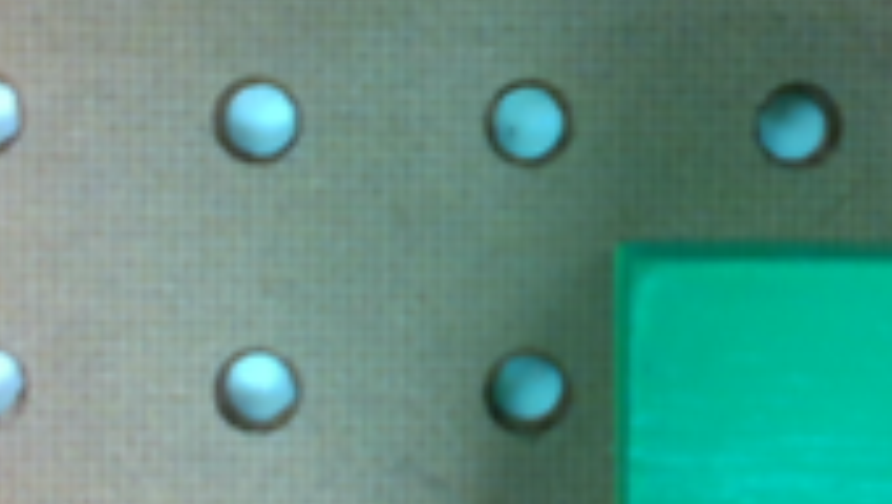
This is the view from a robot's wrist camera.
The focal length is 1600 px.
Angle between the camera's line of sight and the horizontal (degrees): 85
